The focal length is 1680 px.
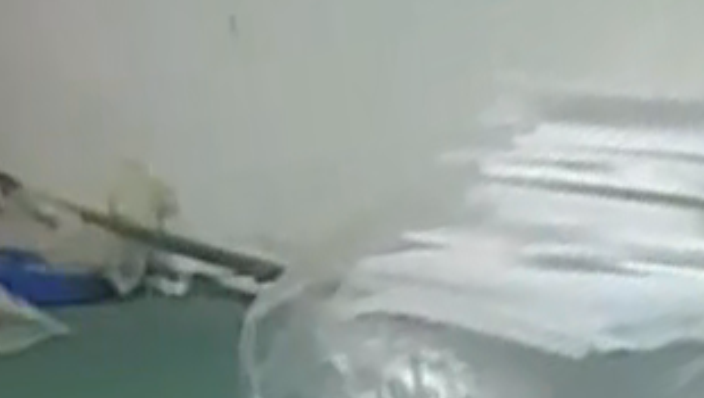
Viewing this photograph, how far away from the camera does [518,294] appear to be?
55.25 inches

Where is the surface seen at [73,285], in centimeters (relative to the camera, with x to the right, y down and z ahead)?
(-37.4, 11.7, 229.5)

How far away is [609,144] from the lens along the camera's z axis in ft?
4.692

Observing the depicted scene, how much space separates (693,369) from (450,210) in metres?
0.334

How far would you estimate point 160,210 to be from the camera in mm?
2491

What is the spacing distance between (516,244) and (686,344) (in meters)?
0.226

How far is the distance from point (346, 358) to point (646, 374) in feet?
1.172

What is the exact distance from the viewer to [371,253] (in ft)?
5.156

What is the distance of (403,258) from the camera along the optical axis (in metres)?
1.530

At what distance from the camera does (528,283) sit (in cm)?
138.8

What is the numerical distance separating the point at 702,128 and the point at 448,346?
285 mm

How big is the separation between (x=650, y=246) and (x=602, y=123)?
14.9cm

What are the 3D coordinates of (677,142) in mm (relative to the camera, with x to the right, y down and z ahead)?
(275, -48, 1403)

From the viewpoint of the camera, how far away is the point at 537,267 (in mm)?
1381

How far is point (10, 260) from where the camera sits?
225.3 centimetres

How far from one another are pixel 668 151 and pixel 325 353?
37.3cm

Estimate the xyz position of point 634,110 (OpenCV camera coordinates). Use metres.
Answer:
(0.246, -0.077, 1.448)

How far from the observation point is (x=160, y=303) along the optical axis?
2251mm
